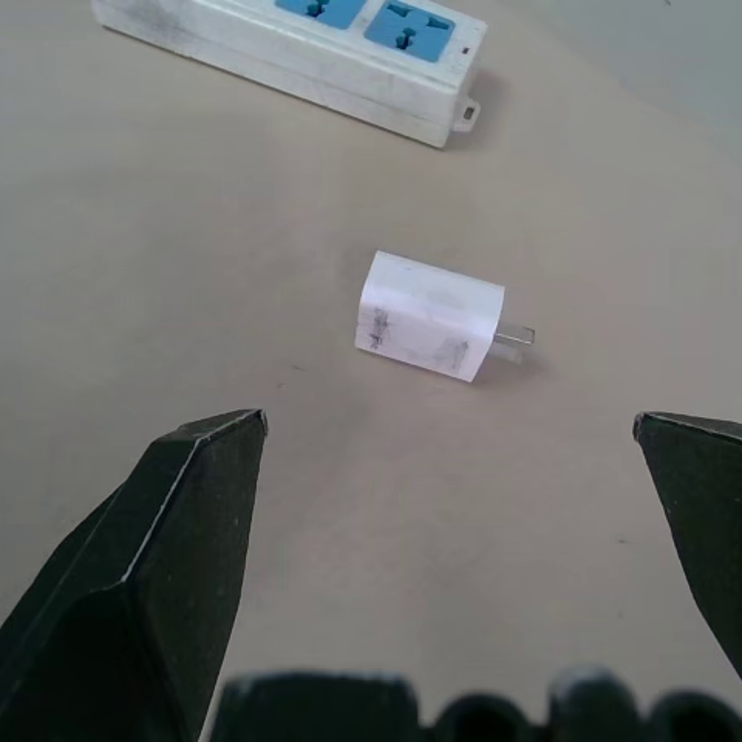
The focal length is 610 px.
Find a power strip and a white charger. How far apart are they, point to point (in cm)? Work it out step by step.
Power strip: at (388, 62), depth ≈ 25.0 cm
White charger: at (430, 317), depth ≈ 20.3 cm
Gap across the image ≈ 11.0 cm
Depth gap = 25.0 − 20.3 = 4.7 cm
Straight-line distance = √(gap across the image² + depth gap²) = √(11.0² + 4.7²) = 12.0 cm
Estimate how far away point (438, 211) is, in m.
0.262
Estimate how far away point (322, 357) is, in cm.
21.9
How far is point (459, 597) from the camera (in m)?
0.190
